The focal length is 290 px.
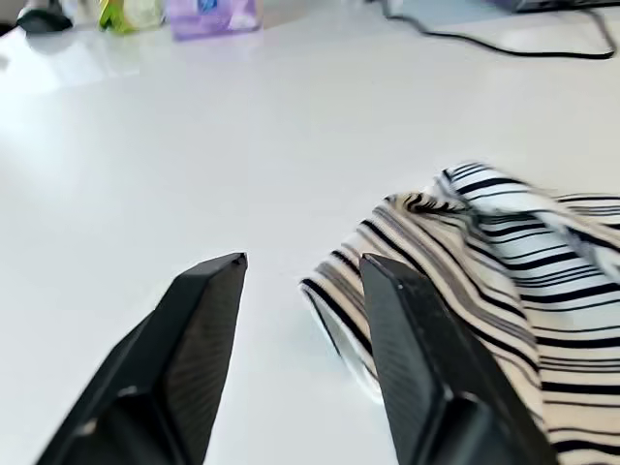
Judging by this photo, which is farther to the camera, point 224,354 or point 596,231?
point 596,231

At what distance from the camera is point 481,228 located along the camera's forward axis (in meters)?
0.17

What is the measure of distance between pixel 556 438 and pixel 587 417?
0.054 feet

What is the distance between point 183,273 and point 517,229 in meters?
0.17

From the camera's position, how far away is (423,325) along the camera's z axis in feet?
0.20

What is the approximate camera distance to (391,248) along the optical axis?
0.527ft

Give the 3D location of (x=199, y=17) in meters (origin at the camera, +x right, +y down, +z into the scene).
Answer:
(-0.163, -0.332, 0.422)

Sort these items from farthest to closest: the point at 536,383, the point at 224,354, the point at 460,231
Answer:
1. the point at 460,231
2. the point at 536,383
3. the point at 224,354

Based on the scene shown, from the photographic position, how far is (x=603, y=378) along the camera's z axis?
0.387 feet

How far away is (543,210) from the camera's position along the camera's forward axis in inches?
6.18

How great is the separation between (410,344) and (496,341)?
96 mm

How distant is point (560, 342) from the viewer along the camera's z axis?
0.13 m

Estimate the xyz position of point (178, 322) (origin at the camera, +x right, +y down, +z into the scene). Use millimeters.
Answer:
(-28, 16, 62)

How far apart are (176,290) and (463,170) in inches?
7.34

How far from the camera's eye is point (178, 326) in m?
0.06

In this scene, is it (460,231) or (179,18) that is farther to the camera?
(179,18)

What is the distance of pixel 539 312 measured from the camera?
0.458 ft

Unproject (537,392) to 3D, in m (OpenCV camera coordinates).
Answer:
(0.090, 0.058, 0.117)

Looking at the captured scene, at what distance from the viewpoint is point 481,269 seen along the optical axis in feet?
0.51

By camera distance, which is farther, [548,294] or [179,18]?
[179,18]

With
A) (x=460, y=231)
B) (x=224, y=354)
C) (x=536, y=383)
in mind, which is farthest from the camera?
(x=460, y=231)

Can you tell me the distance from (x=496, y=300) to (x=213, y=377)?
0.444ft

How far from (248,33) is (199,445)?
530mm
